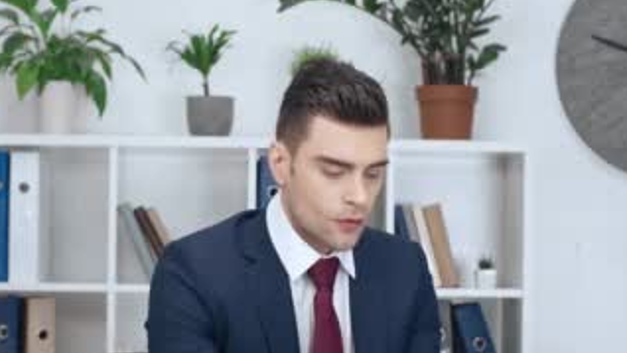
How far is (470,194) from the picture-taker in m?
3.79

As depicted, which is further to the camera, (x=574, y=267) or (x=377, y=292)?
(x=574, y=267)

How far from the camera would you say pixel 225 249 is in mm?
2336

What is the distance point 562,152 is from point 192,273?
5.90 feet

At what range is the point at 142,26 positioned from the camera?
3708 mm

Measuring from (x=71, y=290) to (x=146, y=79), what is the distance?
66 cm

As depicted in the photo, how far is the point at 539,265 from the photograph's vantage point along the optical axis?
3.80m

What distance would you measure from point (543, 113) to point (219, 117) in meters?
0.95

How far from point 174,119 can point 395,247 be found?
1355mm

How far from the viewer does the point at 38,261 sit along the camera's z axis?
133 inches

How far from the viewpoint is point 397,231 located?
3548 millimetres

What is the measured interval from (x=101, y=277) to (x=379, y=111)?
5.32ft

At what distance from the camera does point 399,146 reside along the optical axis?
3.49 m

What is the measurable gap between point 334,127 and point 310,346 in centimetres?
38

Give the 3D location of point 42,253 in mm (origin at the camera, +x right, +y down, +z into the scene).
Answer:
(-706, 200, 3467)

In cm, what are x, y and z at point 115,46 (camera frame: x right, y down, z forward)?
(-51, -34, 347)

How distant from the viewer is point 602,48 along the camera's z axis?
12.5 ft

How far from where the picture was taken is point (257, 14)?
374 cm

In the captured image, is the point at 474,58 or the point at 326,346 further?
the point at 474,58

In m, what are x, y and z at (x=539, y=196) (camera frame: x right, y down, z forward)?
(0.63, 0.06, 3.81)

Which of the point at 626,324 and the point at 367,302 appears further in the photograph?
the point at 626,324
